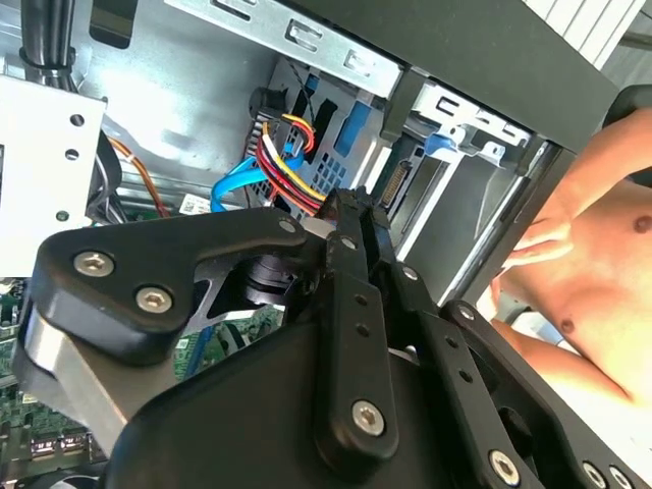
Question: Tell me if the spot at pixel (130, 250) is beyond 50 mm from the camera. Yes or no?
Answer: yes

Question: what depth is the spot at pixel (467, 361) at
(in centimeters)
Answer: 8.9 cm.

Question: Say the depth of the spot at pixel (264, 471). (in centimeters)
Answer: The depth is 5.5 cm.

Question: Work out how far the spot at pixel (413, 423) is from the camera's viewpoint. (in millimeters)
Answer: 74 mm.

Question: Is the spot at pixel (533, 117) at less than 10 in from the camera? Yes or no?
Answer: yes

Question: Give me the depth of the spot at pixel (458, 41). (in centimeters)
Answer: Maybe 13.9 cm.

